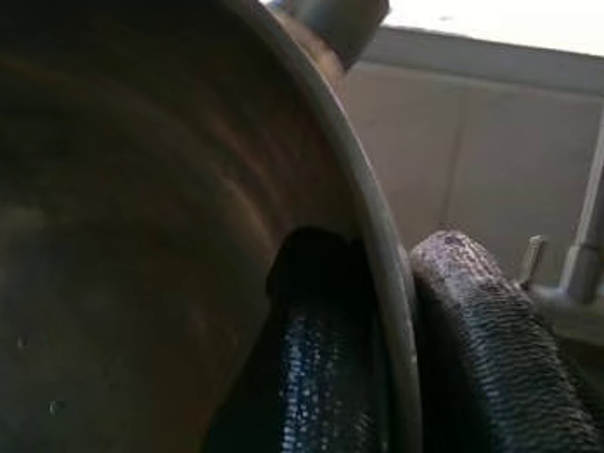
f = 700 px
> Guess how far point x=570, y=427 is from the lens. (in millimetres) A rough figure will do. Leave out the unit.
60
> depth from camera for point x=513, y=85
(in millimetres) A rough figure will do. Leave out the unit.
508
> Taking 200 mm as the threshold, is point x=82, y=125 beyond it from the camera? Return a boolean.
false
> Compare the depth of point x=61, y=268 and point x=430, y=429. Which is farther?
point x=61, y=268
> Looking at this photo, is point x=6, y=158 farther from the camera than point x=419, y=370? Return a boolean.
true
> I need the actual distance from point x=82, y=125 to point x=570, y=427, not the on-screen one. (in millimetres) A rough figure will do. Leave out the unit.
99
